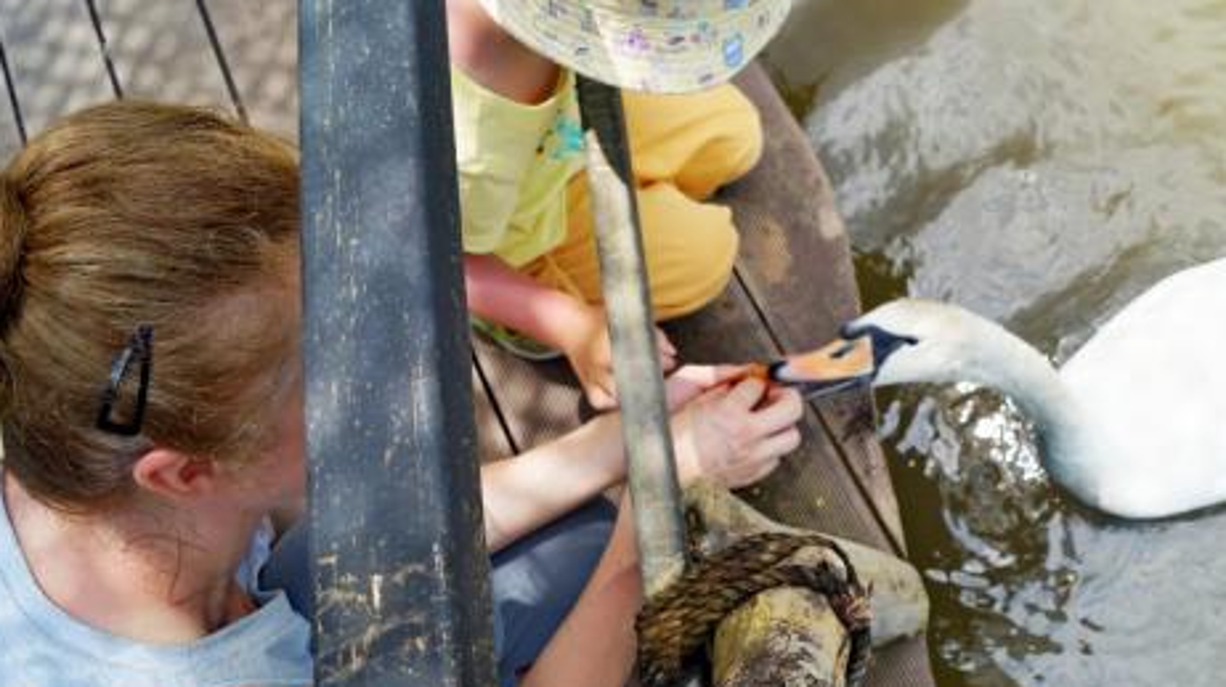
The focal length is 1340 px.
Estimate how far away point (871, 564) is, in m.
1.811
